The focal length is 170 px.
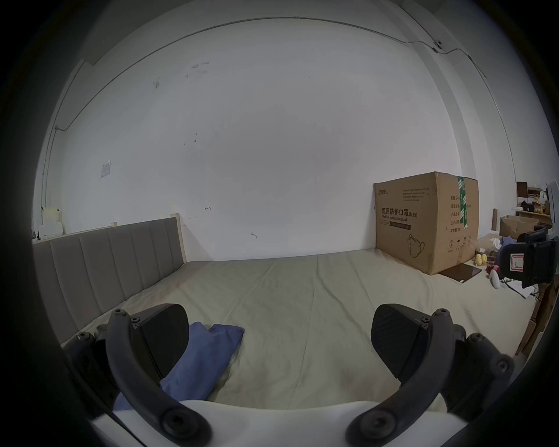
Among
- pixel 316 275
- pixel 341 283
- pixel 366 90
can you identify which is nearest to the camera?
pixel 341 283

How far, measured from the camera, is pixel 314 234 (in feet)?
3.738

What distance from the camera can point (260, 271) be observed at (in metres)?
0.885

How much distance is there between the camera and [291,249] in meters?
1.150

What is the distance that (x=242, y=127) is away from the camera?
105.2 cm

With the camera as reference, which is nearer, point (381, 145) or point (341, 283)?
point (341, 283)

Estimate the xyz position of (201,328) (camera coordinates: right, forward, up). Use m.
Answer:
(-0.228, 0.384, -0.305)

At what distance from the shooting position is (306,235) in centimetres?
114.0

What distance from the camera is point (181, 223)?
44.36 inches

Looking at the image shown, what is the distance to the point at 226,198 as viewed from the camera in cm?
111.3

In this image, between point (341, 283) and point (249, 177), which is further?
point (249, 177)

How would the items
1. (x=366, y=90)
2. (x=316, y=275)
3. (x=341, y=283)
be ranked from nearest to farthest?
(x=341, y=283)
(x=316, y=275)
(x=366, y=90)

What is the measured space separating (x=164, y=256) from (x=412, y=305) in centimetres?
128.0

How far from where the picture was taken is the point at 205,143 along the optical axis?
1064 millimetres

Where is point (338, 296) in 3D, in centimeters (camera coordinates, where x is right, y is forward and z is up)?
(21.9, 56.0, -27.5)

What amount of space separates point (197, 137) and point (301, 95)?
865 millimetres

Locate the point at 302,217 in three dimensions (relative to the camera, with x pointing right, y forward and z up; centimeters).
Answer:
(15.2, 112.7, 4.3)

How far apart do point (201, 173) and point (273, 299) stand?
994mm

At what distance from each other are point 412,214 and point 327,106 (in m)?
0.966

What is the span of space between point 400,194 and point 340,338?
2.815 ft

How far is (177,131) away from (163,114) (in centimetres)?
29.4

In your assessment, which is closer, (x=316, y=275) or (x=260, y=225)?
(x=316, y=275)

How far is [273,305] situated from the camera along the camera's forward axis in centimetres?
55.2
